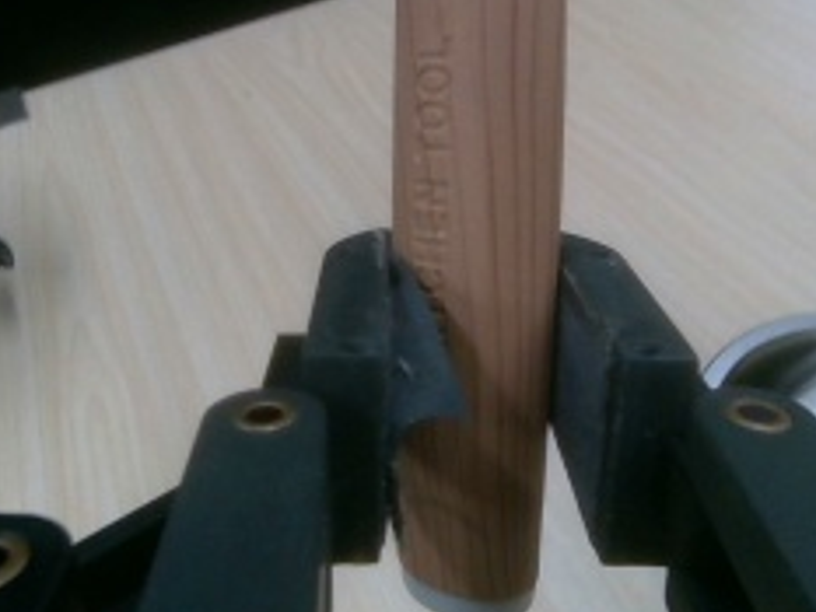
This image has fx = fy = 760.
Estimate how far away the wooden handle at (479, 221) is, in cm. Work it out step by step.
True size ≈ 2.0 cm
Endpoints: (394, 219), (558, 223)
Size in pixels = √((558 − 394)² + (223 − 219)²) = 164 px
Distance = focal length × true size / size in pixels = 760 × 2.0 / 164 = 9.3 cm
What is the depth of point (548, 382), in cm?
9.4
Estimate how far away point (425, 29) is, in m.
0.086
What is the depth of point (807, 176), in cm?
37.6
